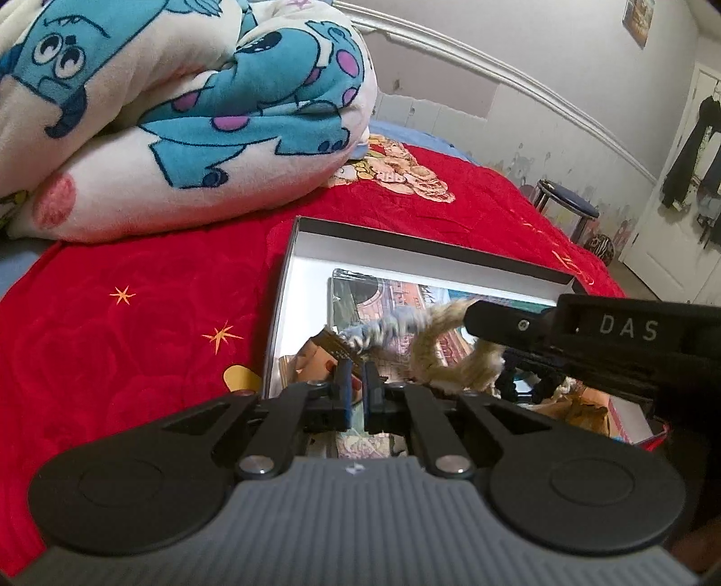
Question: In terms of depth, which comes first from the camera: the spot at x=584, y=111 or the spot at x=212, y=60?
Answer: the spot at x=212, y=60

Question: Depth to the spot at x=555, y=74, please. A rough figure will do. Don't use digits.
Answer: one hundred eleven centimetres

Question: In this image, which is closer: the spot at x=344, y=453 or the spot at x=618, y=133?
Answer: the spot at x=344, y=453

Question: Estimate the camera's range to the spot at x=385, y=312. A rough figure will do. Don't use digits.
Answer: twenty-six centimetres

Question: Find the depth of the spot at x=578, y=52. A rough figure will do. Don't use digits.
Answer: one hundred four centimetres

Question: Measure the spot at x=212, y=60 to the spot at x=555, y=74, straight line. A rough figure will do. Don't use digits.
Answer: one hundred fifty-five centimetres

